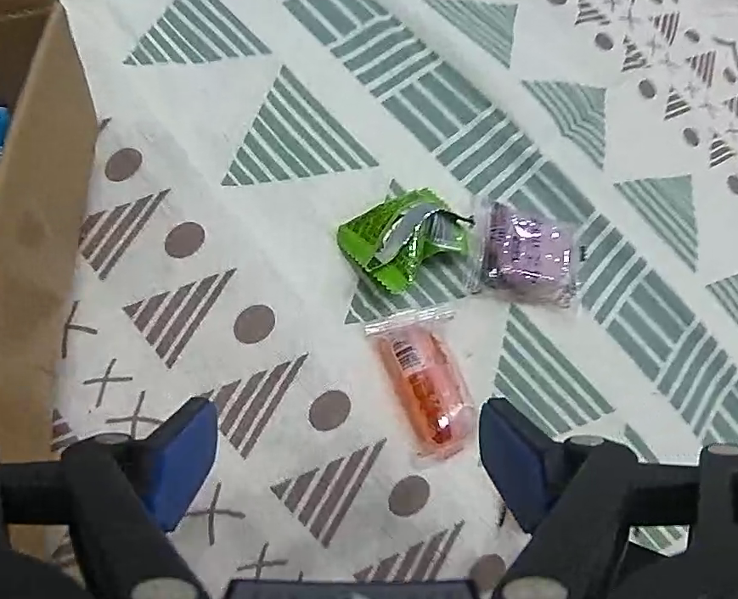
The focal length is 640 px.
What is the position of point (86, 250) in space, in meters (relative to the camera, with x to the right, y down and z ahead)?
(-0.120, -0.020, 0.249)

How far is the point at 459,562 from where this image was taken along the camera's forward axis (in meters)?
0.240

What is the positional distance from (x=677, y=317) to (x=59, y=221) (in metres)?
0.312

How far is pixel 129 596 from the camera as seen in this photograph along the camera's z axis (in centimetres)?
6.1

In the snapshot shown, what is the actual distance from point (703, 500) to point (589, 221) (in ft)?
0.914

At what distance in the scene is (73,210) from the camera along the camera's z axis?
21.9 centimetres

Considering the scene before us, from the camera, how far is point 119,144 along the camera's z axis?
26.6cm

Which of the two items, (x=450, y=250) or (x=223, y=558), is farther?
(x=450, y=250)

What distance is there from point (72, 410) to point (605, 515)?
0.208m

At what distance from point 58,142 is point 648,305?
11.73 inches

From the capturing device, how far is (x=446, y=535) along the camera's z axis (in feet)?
0.801

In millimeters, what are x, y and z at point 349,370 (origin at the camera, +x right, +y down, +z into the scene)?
(-8, 29, 262)

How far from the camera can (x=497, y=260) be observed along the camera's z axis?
0.956 feet

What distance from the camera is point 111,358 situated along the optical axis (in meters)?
0.237

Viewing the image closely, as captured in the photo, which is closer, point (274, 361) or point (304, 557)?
point (304, 557)

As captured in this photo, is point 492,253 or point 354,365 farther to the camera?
point 492,253

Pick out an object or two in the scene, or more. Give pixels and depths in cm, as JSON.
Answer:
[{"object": "green wrapper", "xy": [400, 242], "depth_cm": 26.8}, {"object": "cardboard box", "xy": [52, 170], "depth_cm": 18.9}, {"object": "purple pack", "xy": [523, 254], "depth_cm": 29.1}, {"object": "orange snack pack", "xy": [425, 382], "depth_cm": 26.2}]

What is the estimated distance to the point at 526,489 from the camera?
11.4 centimetres
